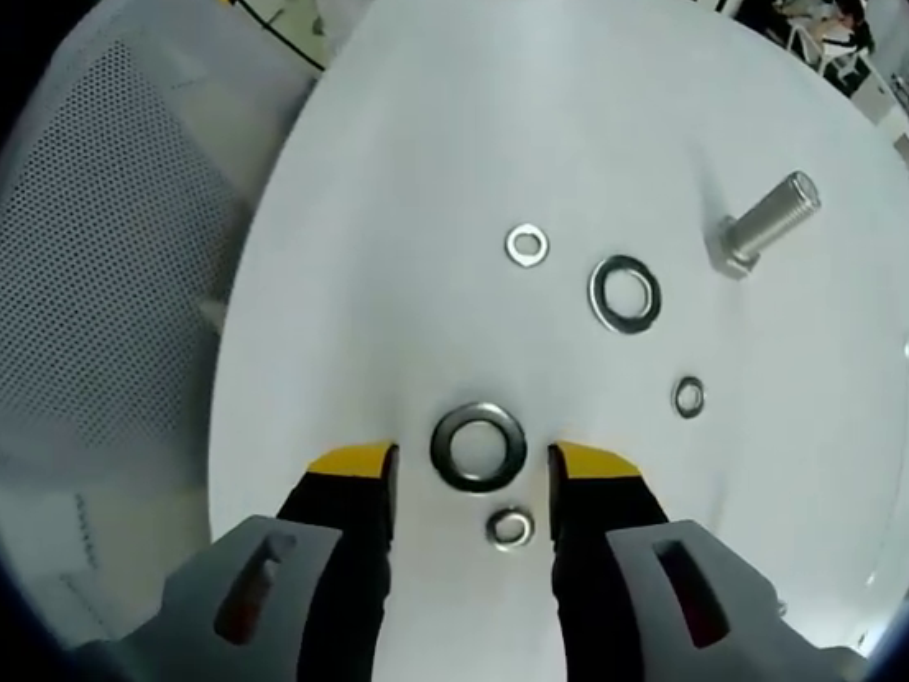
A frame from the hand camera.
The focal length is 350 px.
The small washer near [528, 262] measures 1.8 cm across.
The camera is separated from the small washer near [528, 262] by 14.0 cm.
